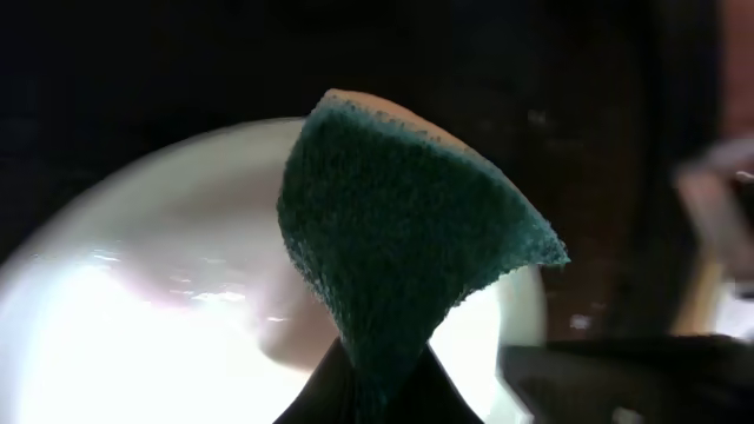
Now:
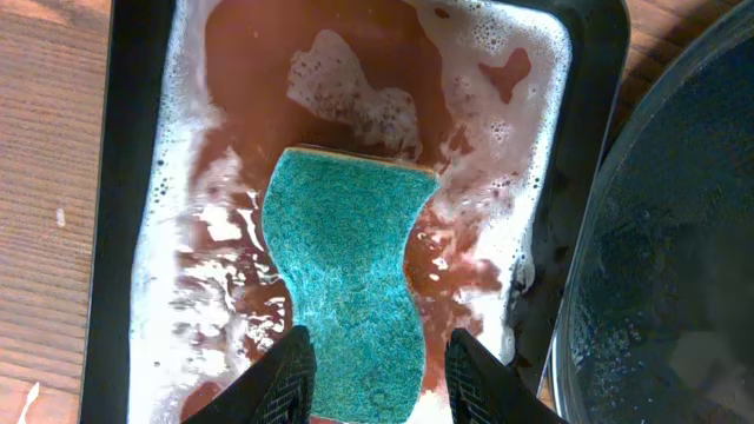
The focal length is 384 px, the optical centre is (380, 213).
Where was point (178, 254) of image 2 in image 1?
out of view
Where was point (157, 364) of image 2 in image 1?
out of view
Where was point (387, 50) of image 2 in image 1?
out of view
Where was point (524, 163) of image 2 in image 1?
out of view
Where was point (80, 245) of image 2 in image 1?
out of view
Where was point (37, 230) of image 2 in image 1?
out of view
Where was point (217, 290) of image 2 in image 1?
out of view
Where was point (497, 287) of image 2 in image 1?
out of view
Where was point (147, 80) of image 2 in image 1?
out of view
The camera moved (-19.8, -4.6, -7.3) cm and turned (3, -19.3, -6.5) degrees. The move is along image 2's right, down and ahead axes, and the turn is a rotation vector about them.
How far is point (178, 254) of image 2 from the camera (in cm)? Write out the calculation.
In image 1: out of view, so can't triangulate
Depth ~ 17.6 cm
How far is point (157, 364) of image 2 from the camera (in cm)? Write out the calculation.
In image 1: out of view, so can't triangulate
Depth ~ 18.4 cm
